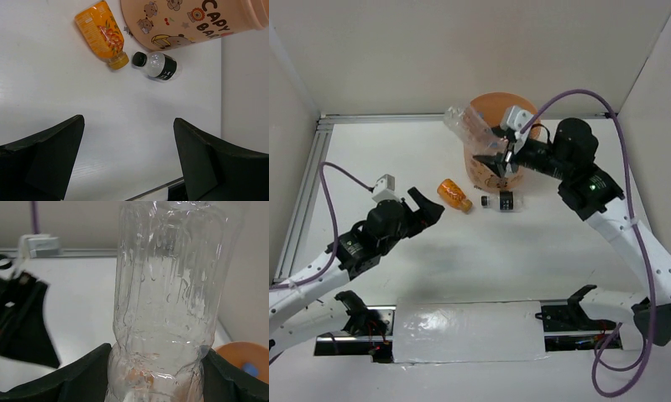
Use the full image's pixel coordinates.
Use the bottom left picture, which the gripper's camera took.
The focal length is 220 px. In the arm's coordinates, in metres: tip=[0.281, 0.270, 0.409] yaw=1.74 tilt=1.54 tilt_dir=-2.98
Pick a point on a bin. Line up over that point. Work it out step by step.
Bin: at (266, 367)
Going straight down, the gripper lands at: (154, 349)
Offset right in the image ≈ 0.287 m
Offset up in the image ≈ 0.120 m (measured parallel to the ground, though from here the point appears below the landing spot)
Image right, in the arm's axes = (cos(yaw), sin(yaw)) = (cos(1.74), sin(1.74)) = (-0.168, 0.986)
Image up, in the arm's axes = (-sin(yaw), cos(yaw)) = (-0.986, -0.168)
Move = offset right × image right + offset up × image up = 0.287 × (-0.168, 0.986) + 0.120 × (-0.986, -0.168) = (-0.167, 0.263) m
Target = tip + move = (0.281, 0.270) + (-0.167, 0.263) = (0.114, 0.533) m
Length of the move = √((-0.167)² + 0.263²) = 0.312 m
Lined up already (within 0.02 m)? 0.312 ≥ 0.02, so no
